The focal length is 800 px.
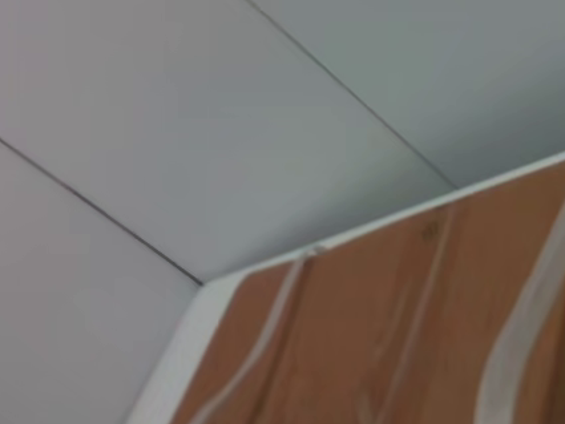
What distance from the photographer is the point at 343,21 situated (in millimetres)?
686

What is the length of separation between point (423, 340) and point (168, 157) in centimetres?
64.2

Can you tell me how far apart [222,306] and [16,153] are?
0.33 metres

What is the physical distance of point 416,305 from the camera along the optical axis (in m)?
0.38

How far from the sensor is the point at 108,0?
77.4 centimetres

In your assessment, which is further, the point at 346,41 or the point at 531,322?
the point at 346,41

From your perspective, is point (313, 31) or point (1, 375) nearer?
point (313, 31)

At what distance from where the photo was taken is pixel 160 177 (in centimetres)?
99.8

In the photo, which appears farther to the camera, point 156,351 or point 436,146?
point 156,351

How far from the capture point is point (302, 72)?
757mm

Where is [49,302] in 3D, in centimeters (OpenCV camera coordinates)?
(-29.6, 11.5, 105.1)

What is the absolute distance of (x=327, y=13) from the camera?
2.245 ft

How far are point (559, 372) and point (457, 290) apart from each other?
0.265ft

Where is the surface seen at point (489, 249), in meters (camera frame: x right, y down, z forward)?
(0.093, 0.017, 0.359)

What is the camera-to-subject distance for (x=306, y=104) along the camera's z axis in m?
0.79

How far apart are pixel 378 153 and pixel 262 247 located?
11.23 inches

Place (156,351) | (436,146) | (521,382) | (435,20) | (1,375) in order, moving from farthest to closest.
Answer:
1. (156,351)
2. (1,375)
3. (436,146)
4. (435,20)
5. (521,382)

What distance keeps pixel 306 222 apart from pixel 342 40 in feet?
1.01

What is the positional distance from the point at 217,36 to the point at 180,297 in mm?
507

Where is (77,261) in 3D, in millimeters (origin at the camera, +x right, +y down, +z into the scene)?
(-269, 64, 1081)

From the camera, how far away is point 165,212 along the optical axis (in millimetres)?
1063

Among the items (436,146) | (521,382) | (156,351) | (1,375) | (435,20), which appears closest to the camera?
(521,382)

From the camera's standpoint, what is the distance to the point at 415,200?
2.803 feet
